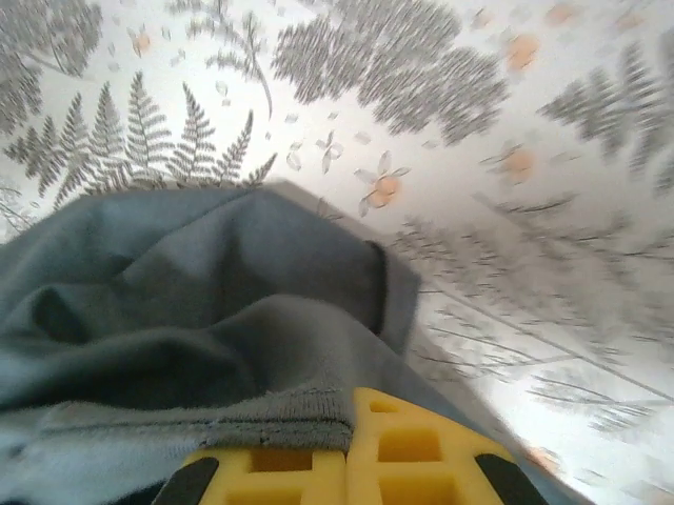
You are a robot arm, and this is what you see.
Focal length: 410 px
The t-shirt at pixel (211, 274) appears at a camera distance of 18.4 centimetres.
The point at (434, 204) appears at a camera distance of 19.2 centimetres.
The point at (560, 59) appears at a camera distance of 19.6 centimetres.
The point at (380, 216) appears at a camera distance of 19.5 centimetres.
The point at (529, 360) appears at a camera distance of 17.5 centimetres.
The point at (630, 27) appears at a camera distance of 19.5 centimetres.
